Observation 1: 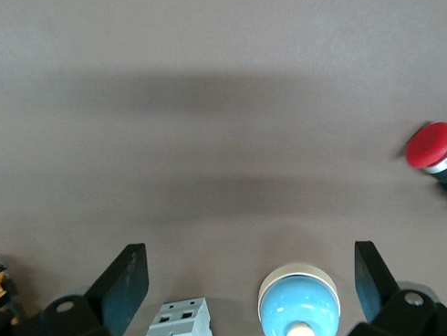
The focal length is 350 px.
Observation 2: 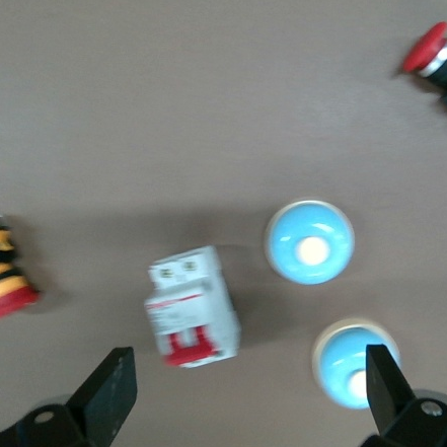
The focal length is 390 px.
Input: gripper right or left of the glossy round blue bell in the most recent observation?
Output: Left
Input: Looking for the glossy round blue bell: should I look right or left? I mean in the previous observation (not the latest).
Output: Right
